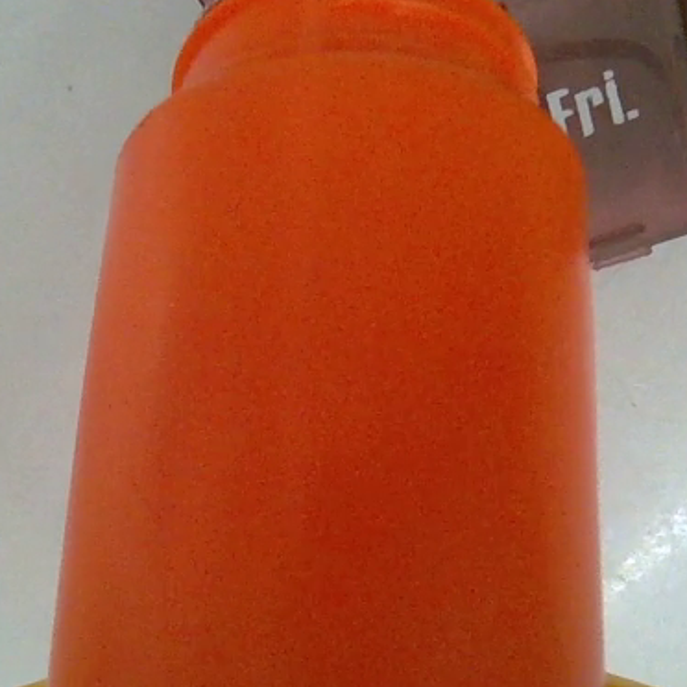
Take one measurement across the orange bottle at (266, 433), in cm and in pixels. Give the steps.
True size ≈ 4.9 cm
Opposite edges: (78, 433), (593, 433)
Size in pixels = 593 − 78 = 515 px
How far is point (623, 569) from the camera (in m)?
0.14
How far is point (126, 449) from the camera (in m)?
0.06
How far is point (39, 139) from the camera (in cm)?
13.1
